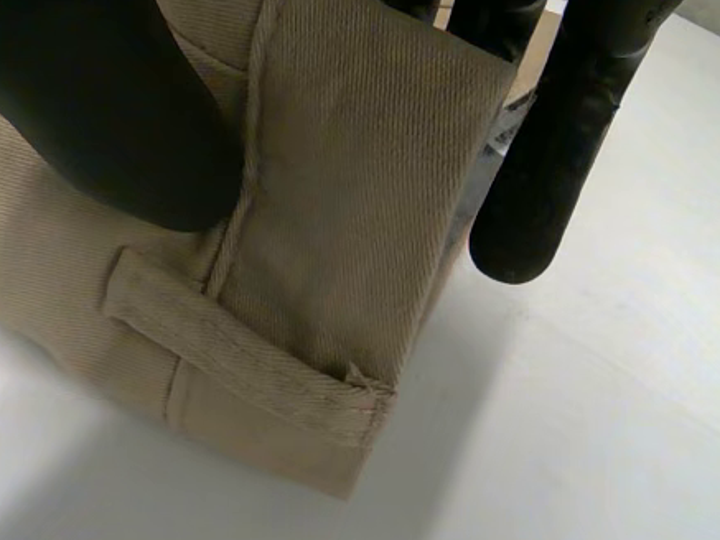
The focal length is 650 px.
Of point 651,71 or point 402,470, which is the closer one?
point 402,470

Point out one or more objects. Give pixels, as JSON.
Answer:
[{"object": "shorts", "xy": [351, 170]}]

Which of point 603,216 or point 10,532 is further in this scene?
point 603,216

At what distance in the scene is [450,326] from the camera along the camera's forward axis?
194mm

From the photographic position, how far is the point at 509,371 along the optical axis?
190mm

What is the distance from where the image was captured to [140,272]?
11.6 centimetres

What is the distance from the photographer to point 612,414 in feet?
0.63

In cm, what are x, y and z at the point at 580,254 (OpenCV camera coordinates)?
(8.1, -0.6, 24.6)

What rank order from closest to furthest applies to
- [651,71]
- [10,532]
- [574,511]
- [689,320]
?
[10,532] < [574,511] < [689,320] < [651,71]

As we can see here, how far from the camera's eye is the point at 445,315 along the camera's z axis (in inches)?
7.74

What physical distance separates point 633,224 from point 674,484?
0.12 metres

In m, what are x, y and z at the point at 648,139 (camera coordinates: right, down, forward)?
(0.151, -0.069, 0.350)

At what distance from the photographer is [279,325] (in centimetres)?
11.5

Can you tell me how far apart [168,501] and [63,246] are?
0.06 m

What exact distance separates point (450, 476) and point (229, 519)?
0.181 ft

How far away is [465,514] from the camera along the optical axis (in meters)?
0.15

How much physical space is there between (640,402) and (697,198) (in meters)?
0.16

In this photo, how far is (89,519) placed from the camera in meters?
0.12
